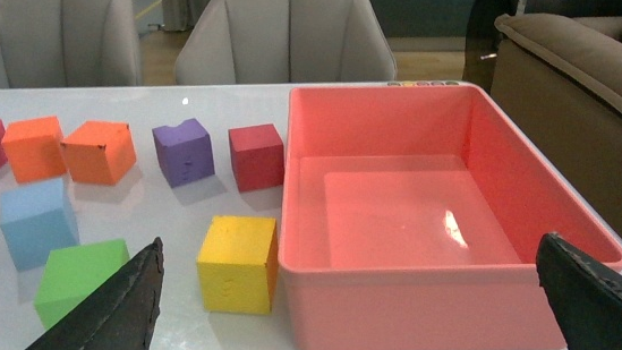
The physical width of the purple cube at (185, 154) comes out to 7.1 cm.
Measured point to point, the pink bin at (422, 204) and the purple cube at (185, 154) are 29.5 cm apart.
